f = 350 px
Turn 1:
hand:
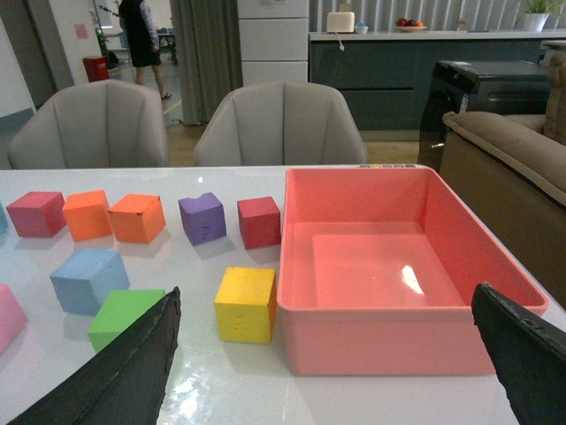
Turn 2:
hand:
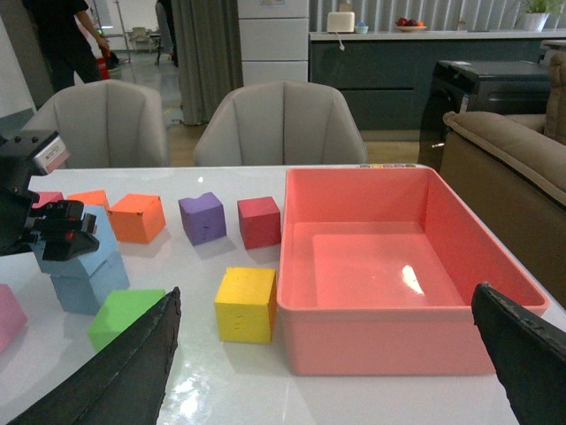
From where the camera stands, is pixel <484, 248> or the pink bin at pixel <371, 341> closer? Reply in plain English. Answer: Closer: the pink bin at pixel <371, 341>
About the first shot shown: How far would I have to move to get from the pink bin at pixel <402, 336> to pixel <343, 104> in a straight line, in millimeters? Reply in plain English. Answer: My estimate is 816 mm.
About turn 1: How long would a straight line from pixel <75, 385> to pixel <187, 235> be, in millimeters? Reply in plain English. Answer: Straight line: 543 mm.
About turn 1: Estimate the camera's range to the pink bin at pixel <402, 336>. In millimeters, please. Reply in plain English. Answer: The camera is 328 mm from the pink bin at pixel <402, 336>.
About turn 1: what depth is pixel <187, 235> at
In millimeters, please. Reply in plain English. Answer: It's 595 mm away.
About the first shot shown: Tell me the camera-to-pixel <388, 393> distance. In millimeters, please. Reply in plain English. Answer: About 353 mm.
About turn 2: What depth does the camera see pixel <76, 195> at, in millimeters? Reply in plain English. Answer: Approximately 608 mm.
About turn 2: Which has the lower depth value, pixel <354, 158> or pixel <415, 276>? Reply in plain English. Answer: Pixel <415, 276>.
